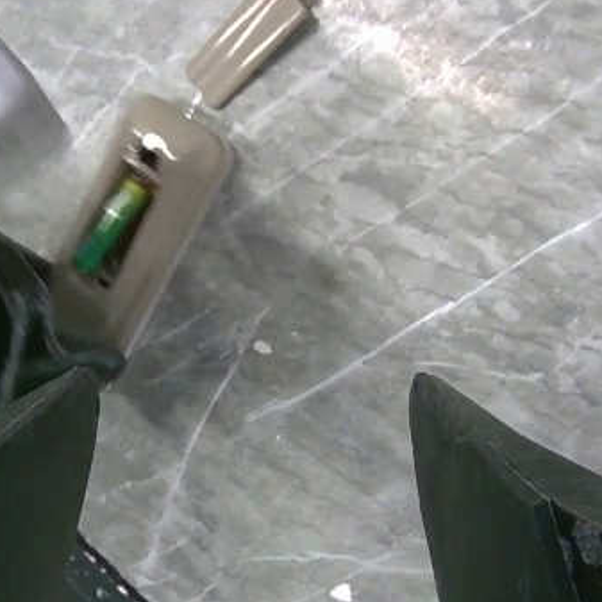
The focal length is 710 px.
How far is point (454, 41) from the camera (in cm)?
25.8
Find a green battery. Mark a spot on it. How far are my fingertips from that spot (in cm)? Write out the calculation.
Where the fingertips would meet: at (250, 391), depth ≈ 14.9 cm
Green battery: at (125, 204), depth ≈ 29.6 cm
Forward = object depth - fingertip depth = 29.6 - 14.9 = 14.7 cm
Right of the fingertips ≈ -5.8 cm
Down from the fingertips ≈ -6.0 cm
Total distance = √(forward² + right² + down²) = √(14.7² + (-5.8)² + (-6.0)²) = 16.9 cm
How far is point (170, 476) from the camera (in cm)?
31.7
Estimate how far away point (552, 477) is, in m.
0.09
